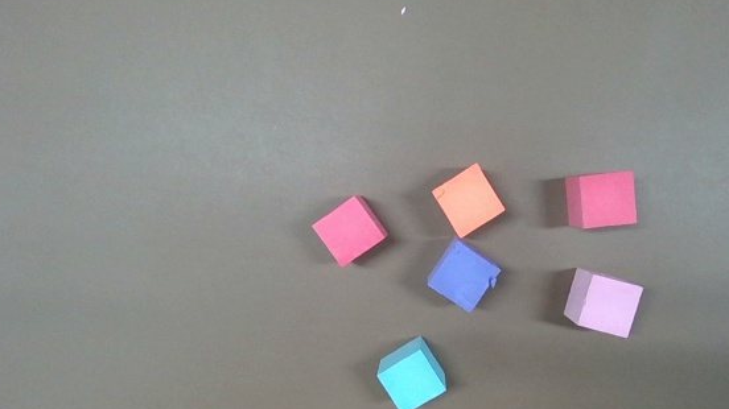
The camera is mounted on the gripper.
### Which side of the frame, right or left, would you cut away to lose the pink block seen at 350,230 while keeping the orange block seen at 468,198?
left

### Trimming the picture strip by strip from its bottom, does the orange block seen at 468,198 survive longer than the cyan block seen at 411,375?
yes

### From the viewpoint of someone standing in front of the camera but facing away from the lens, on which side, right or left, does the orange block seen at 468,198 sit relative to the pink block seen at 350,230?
right

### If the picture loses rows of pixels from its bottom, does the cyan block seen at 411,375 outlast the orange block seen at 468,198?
no

